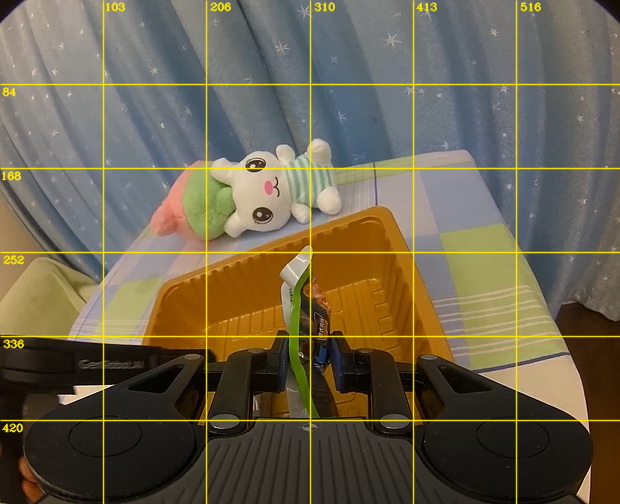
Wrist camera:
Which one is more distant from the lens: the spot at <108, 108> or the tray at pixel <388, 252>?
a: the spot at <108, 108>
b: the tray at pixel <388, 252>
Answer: a
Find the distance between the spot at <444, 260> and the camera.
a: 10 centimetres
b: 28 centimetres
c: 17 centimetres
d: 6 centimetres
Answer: b
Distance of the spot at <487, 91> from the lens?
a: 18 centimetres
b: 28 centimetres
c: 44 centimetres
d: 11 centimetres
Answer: c
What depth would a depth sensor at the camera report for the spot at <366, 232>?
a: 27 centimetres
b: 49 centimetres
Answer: a
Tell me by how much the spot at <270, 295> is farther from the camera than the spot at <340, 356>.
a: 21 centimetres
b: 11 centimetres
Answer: a
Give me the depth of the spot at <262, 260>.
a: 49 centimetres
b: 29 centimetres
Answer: b
